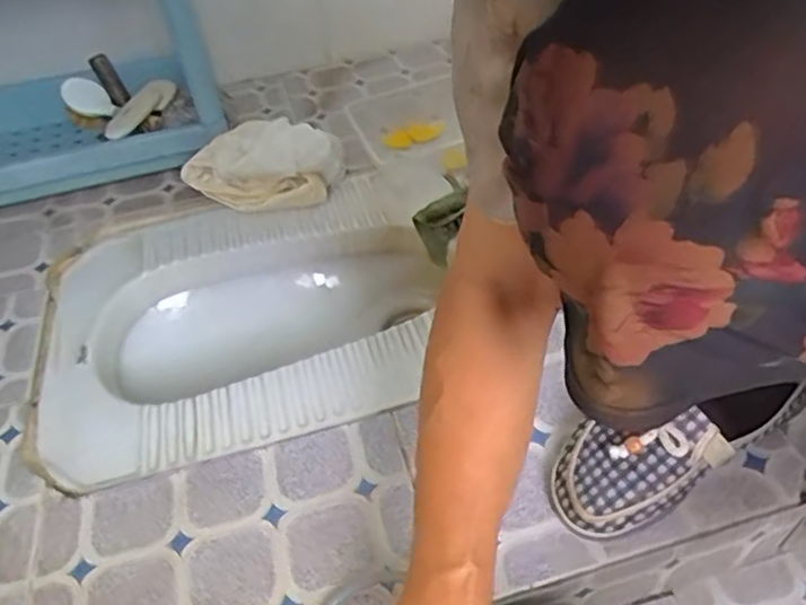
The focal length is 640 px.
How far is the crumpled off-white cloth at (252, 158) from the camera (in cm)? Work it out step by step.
Edges: (180, 172), (343, 157)
Actual size ≈ 20.8 cm
Apparent size = √((343 − 180)² + (172 − 157)²) = 164 px
Distance = focal length × actual size / apparent size = 640 × 20.8 / 164 = 81.2 cm
